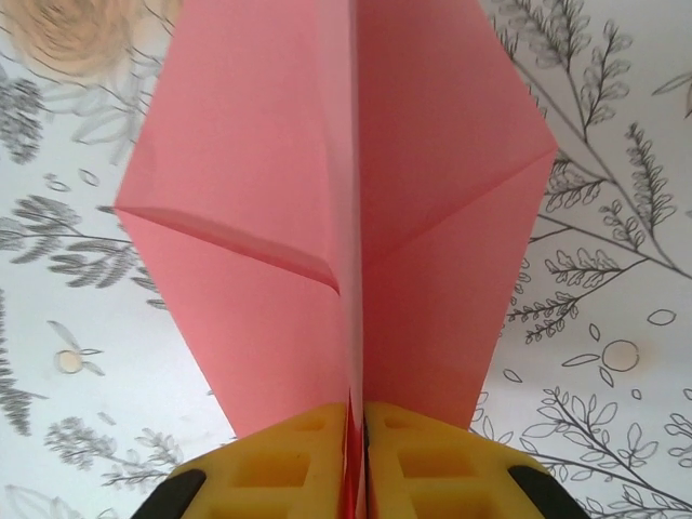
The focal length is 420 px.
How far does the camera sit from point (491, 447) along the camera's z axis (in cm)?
6.8

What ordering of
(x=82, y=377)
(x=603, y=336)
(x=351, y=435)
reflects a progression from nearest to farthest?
(x=351, y=435) → (x=603, y=336) → (x=82, y=377)

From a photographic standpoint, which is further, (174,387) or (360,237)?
(174,387)

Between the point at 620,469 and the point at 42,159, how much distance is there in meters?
0.18

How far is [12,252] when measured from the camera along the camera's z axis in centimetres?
12.6

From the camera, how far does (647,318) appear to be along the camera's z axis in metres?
0.11

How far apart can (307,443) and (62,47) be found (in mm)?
121

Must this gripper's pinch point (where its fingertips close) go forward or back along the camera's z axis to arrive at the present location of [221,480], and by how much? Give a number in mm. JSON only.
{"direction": "back", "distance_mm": 34}

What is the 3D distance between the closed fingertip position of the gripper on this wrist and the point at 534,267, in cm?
5.9

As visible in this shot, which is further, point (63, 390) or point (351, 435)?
point (63, 390)

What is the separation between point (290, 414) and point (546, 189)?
0.269 feet

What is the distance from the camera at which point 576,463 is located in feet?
0.38

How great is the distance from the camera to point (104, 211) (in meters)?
0.12

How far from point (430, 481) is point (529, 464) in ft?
0.05

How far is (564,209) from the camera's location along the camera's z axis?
0.344ft

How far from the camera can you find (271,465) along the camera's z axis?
0.07 m

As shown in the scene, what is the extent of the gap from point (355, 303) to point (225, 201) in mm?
34

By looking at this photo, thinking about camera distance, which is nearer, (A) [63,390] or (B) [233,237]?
(B) [233,237]

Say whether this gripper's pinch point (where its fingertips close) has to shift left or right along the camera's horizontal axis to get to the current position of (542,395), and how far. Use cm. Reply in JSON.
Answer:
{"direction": "right", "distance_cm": 5.1}

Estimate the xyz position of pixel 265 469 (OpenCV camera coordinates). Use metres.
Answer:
(-0.014, 0.035, 0.069)

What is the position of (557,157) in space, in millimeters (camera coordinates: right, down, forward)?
(51, -25, 103)

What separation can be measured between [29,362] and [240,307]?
0.09m

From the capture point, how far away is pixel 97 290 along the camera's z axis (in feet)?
0.41

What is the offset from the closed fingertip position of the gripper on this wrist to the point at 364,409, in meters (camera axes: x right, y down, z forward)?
(0.002, -0.006, -0.010)

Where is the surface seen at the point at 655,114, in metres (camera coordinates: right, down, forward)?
(0.072, -0.034, 0.099)

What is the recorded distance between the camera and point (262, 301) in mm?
88

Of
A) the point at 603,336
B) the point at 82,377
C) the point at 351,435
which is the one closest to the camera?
the point at 351,435
